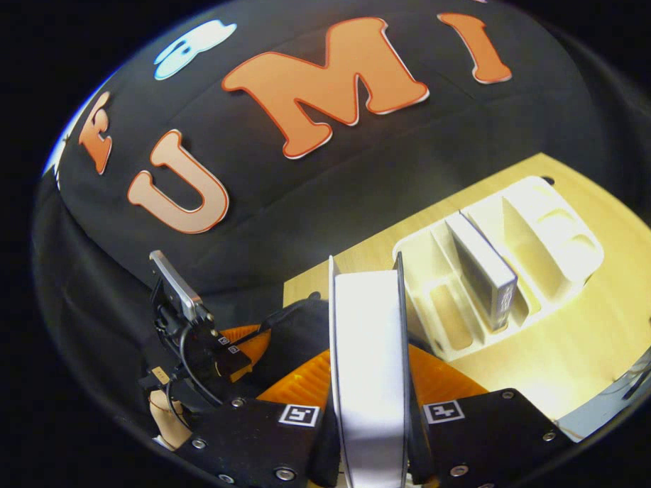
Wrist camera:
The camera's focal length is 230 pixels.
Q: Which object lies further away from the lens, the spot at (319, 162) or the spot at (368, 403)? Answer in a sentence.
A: That would be the spot at (319, 162).
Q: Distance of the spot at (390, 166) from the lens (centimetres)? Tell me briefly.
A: 53.0 cm, roughly.
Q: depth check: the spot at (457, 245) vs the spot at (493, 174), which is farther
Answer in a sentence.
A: That's the spot at (493, 174).
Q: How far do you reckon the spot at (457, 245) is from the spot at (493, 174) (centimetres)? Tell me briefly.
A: Somewhere around 46.9 cm.
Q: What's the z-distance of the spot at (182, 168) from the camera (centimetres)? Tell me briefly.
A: About 45.7 cm.
